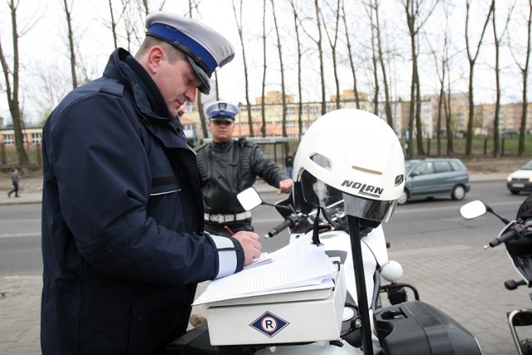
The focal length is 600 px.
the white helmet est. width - 0.25m
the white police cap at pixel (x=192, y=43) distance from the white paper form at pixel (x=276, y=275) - 0.56m
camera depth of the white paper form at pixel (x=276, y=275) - 1.24m
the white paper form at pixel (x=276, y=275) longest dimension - 0.30m
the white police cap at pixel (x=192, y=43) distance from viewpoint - 1.38m
